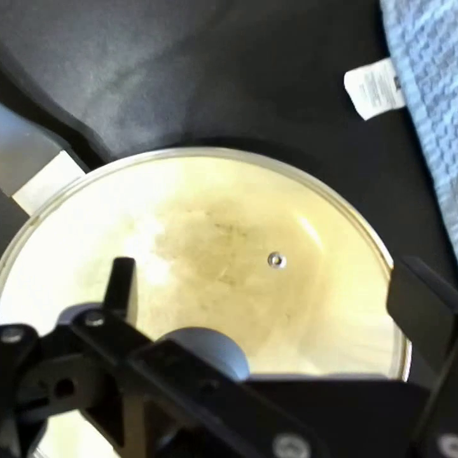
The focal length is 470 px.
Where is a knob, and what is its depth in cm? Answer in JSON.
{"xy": [213, 348], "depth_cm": 26.0}
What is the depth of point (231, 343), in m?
0.272
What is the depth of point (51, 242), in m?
0.316
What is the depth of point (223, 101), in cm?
33.0
